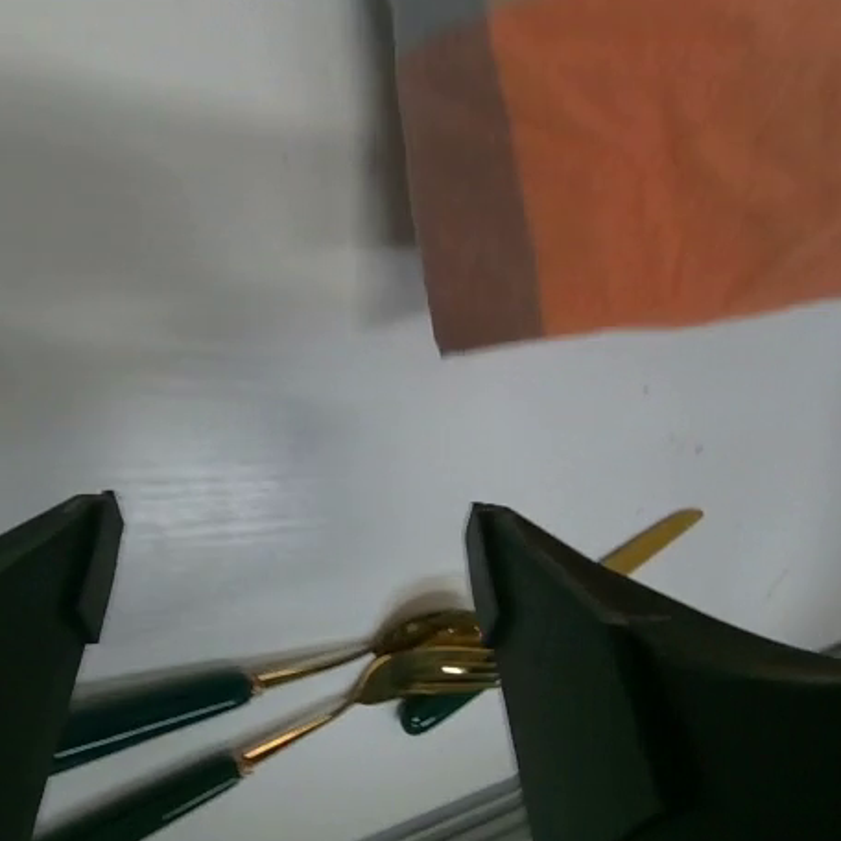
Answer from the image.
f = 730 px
Between the cloth at (561, 93) and the fork at (135, 816), the end-of-arm tool is nearest to the cloth.
